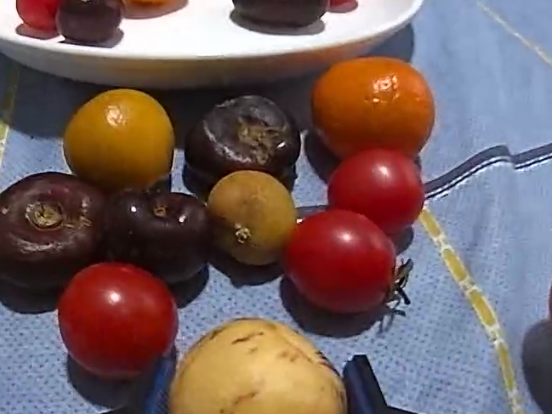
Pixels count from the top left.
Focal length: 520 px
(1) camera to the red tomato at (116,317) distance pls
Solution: Estimated at 12.2 cm.
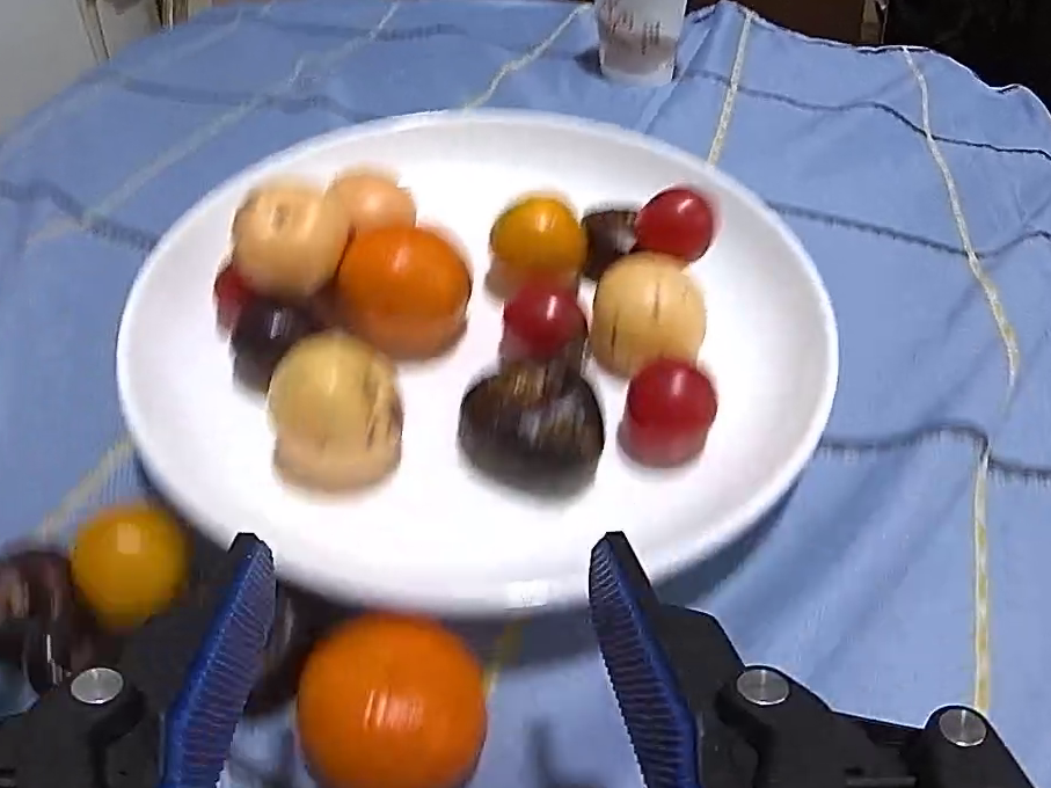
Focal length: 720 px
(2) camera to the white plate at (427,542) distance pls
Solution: Estimated at 20.4 cm.
